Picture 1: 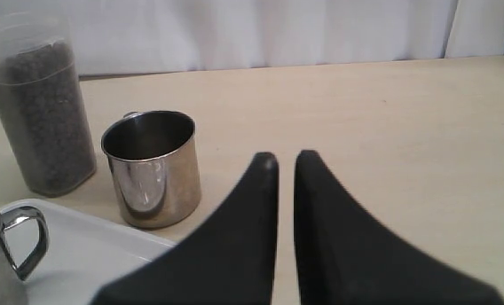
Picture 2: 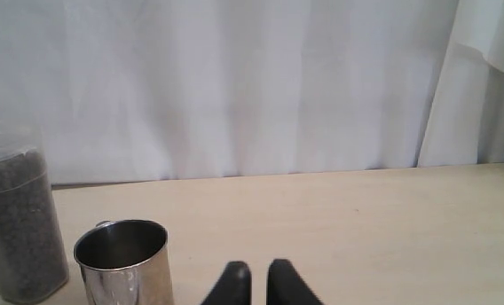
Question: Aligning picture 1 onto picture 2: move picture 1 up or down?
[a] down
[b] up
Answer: a

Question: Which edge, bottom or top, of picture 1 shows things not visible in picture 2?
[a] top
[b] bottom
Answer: b

